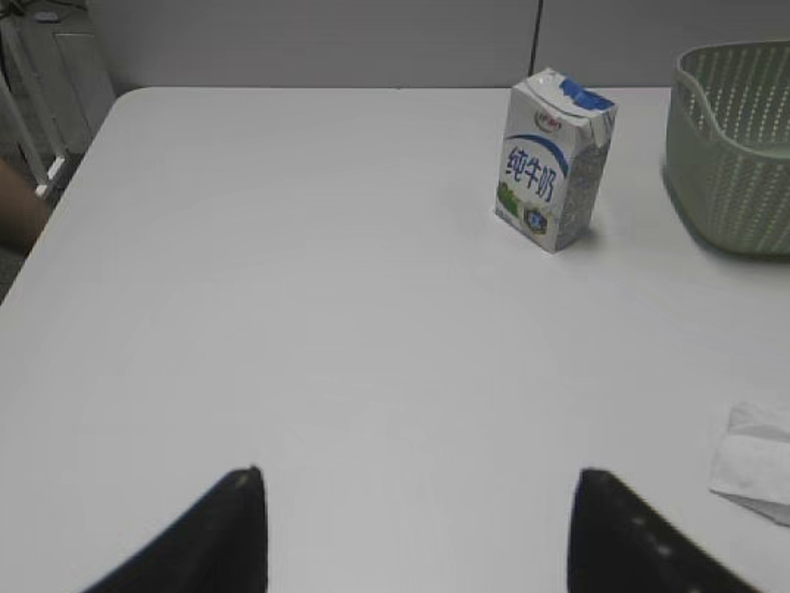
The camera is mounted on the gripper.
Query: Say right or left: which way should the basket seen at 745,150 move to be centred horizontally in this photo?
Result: left
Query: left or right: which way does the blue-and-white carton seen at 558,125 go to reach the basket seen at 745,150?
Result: right
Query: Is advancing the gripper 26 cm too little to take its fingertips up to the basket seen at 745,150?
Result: yes
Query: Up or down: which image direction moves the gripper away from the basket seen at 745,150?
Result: down
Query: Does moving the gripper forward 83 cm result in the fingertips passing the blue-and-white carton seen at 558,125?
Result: yes
